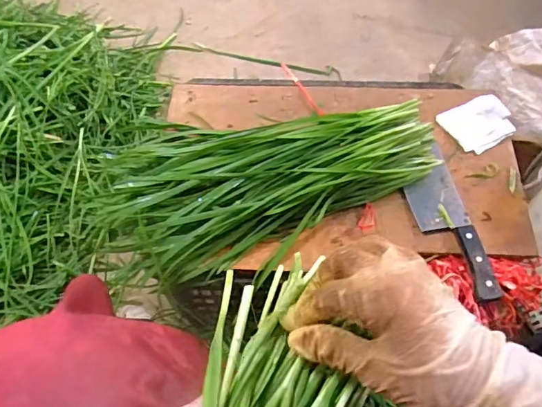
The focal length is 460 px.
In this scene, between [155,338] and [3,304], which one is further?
[3,304]

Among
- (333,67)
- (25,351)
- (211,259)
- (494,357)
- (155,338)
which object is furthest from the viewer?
(333,67)

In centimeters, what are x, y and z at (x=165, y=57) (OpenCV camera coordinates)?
(-26.9, -37.2, 115.8)

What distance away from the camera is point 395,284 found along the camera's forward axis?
0.869ft

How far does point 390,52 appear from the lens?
1.204 m

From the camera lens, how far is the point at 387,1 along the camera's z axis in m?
1.298

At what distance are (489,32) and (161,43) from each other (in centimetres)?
89.8

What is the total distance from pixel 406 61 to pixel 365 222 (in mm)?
758

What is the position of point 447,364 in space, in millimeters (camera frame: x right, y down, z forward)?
(94, 86, 243)

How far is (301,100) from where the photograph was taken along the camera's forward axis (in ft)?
2.335

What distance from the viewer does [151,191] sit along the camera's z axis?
0.603m

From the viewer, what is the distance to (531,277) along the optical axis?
0.592m

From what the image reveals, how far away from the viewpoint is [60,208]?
2.900ft

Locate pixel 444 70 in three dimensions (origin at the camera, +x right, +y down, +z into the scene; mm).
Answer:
(286, -220, 754)

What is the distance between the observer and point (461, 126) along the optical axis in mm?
682

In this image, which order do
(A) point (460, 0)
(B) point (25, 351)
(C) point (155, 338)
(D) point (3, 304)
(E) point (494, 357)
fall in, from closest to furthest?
1. (E) point (494, 357)
2. (B) point (25, 351)
3. (C) point (155, 338)
4. (D) point (3, 304)
5. (A) point (460, 0)

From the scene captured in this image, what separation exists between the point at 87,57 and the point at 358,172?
2.512 ft

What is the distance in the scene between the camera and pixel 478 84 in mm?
744

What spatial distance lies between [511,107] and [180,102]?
20.62 inches

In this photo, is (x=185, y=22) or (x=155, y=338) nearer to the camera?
(x=155, y=338)

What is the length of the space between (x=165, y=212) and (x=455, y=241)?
1.234 ft

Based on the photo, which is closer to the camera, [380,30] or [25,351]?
[25,351]

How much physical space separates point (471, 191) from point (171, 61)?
0.804m
